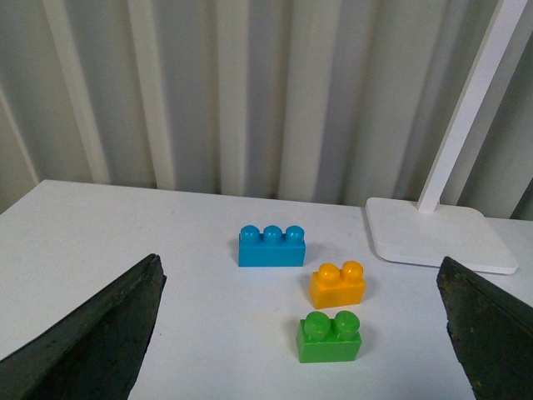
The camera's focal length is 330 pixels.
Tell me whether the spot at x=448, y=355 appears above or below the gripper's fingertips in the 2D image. below
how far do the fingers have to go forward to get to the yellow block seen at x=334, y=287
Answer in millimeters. 234 millimeters
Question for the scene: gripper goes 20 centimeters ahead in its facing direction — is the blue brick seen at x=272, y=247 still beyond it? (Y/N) Y
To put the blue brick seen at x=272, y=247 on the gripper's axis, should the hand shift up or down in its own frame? down
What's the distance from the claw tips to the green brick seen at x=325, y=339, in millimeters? 290 millimeters
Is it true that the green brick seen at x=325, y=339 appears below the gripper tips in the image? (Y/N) Y
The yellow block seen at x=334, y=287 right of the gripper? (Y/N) Y
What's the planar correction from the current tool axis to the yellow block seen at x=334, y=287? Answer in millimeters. right 76 millimeters; down 234 millimeters
